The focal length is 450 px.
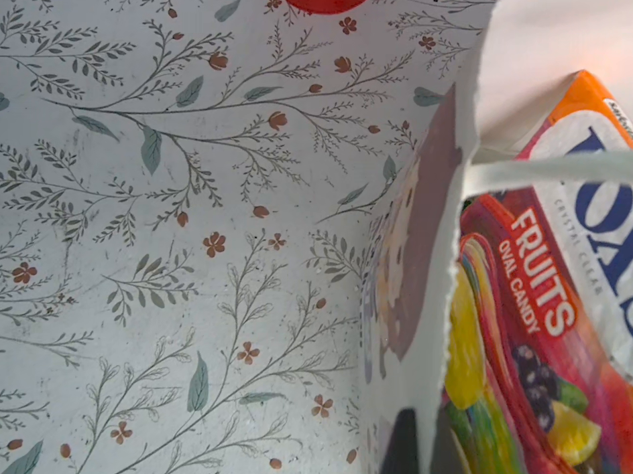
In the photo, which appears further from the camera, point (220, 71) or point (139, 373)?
point (220, 71)

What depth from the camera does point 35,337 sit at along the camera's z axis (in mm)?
368

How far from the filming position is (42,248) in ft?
1.25

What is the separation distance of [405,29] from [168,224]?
253 mm

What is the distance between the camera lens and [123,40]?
0.42m

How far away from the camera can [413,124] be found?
14.66 inches

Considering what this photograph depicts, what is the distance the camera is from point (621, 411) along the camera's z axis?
11.6cm

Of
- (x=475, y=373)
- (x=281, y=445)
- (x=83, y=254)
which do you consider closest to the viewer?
(x=475, y=373)

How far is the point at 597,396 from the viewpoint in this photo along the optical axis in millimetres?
122

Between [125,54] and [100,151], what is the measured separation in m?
0.08

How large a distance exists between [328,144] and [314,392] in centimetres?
17.7

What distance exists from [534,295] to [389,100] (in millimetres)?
273

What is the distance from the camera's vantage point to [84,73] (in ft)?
1.35

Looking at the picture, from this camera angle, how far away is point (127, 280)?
1.213 ft

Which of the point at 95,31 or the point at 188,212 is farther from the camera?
the point at 95,31

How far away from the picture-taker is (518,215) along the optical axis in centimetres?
14.6

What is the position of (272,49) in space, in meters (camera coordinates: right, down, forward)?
(-0.036, -0.156, 0.402)

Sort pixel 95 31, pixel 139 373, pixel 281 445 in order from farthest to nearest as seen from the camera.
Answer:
pixel 95 31, pixel 139 373, pixel 281 445

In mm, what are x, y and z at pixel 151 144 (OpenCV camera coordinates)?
(-125, -71, 392)

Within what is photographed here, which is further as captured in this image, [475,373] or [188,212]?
[188,212]

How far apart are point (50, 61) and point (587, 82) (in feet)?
1.40

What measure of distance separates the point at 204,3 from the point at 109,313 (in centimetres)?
25.4

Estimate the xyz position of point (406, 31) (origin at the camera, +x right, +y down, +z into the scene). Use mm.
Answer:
(84, -178, 394)
